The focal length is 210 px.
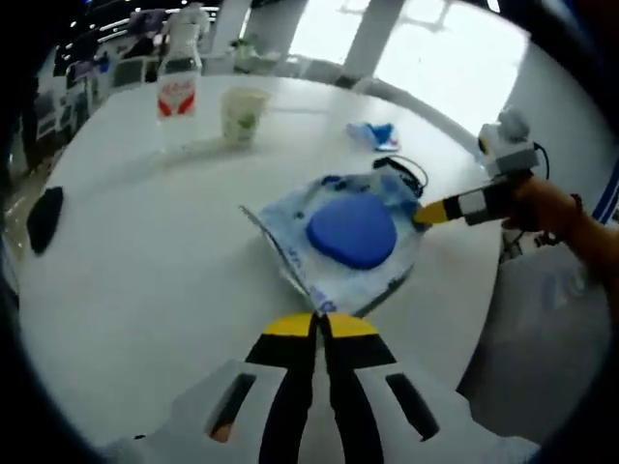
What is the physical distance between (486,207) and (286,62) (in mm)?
3108

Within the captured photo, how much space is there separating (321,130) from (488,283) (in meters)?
0.428

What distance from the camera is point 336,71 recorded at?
1.990m

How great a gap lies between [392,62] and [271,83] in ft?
7.916

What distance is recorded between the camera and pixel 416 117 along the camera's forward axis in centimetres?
138.8

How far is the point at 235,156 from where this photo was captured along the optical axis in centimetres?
24.8

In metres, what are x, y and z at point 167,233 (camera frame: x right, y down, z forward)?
(-0.131, 0.006, 0.144)

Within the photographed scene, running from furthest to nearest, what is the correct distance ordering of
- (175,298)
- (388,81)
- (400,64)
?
(388,81)
(400,64)
(175,298)

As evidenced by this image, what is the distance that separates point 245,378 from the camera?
0.056 metres

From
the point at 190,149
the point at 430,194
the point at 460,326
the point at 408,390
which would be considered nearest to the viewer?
the point at 408,390

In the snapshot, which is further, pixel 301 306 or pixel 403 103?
pixel 403 103

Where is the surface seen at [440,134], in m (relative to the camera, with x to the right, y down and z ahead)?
(0.918, -0.689, 1.236)

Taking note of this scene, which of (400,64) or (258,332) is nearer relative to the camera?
(258,332)

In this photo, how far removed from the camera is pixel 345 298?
0.447 feet

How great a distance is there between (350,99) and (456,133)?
173.5cm

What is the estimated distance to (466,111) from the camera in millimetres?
1580

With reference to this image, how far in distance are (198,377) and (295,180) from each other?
0.740 feet

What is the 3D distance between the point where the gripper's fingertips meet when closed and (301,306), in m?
0.021

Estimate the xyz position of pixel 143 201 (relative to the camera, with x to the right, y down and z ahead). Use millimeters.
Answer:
(-180, -26, 154)

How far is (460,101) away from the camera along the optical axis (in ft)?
5.188

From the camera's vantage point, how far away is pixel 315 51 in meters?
2.739

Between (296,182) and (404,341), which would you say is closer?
(404,341)

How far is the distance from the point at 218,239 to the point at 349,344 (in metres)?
0.134

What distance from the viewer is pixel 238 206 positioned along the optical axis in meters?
0.191

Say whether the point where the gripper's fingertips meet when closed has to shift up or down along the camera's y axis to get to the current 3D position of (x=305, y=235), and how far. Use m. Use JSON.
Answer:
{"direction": "up", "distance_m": 0.044}

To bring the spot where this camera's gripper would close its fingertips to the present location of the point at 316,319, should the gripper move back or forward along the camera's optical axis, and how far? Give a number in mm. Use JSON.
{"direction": "back", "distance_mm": 21}

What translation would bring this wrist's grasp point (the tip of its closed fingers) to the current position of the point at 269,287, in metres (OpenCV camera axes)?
(-0.034, -0.005, 0.022)
